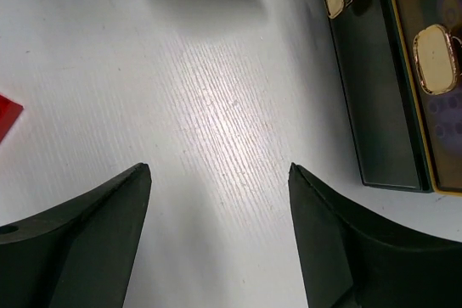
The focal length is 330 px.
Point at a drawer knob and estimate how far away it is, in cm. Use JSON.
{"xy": [441, 62], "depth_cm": 18.0}
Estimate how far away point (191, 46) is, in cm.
28.6
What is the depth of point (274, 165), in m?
0.29
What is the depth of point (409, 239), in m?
0.07
